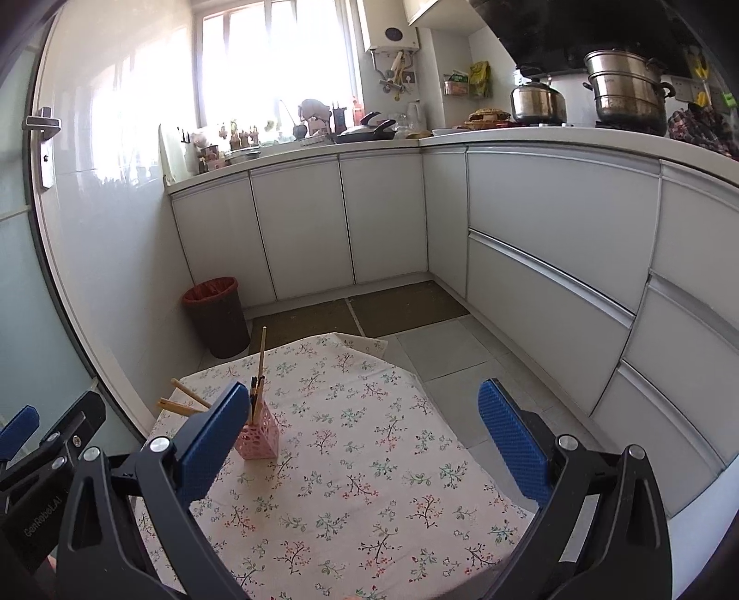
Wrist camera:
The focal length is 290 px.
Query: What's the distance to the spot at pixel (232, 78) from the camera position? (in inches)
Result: 50.5 in
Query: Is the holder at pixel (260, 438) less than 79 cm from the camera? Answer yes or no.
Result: yes
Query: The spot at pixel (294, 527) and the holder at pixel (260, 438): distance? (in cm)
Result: 15.6 cm
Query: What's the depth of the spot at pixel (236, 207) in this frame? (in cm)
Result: 112.5 cm
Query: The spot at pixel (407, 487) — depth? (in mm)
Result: 370 mm
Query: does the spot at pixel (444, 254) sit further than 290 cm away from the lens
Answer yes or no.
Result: no
